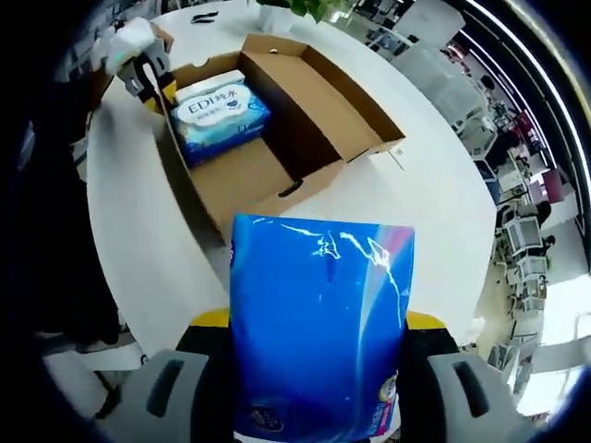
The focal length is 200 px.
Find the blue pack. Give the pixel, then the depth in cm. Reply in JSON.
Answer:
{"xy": [319, 323], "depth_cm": 7.1}

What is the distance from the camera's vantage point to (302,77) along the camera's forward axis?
0.27 m

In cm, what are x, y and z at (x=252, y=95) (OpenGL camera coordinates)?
(-8.8, 20.1, -24.2)

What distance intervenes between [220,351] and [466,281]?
1.842 ft

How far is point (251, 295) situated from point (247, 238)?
0.080 ft

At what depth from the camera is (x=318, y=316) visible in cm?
7.1

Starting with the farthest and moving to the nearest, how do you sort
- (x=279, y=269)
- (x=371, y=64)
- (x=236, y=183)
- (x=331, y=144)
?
(x=371, y=64) → (x=236, y=183) → (x=331, y=144) → (x=279, y=269)

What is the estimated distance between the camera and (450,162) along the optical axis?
498 mm

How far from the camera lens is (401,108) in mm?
485

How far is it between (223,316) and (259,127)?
266mm

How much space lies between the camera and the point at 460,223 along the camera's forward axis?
42.0 centimetres

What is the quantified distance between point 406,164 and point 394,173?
0.207ft

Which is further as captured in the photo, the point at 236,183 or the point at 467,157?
the point at 467,157

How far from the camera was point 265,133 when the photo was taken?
0.29 meters

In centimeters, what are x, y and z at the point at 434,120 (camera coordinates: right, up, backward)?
(49.5, 41.7, -56.8)

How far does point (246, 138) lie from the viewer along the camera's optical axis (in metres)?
0.27

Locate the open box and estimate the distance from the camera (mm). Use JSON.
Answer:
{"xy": [277, 120], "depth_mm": 255}

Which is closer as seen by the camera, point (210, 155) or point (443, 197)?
point (210, 155)

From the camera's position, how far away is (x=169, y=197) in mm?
218
